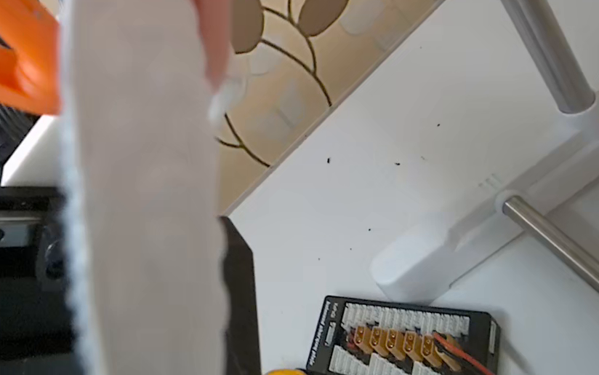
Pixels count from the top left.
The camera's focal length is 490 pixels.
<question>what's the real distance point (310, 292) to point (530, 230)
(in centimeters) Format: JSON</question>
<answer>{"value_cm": 20}</answer>
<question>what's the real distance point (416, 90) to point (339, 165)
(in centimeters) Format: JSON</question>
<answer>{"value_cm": 12}</answer>
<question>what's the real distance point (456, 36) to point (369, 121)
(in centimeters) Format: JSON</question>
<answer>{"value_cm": 13}</answer>
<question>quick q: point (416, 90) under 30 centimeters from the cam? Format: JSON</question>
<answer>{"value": false}</answer>
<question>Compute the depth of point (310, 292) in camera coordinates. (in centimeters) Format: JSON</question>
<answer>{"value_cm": 53}</answer>
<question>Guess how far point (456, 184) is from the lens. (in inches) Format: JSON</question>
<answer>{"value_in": 20}</answer>
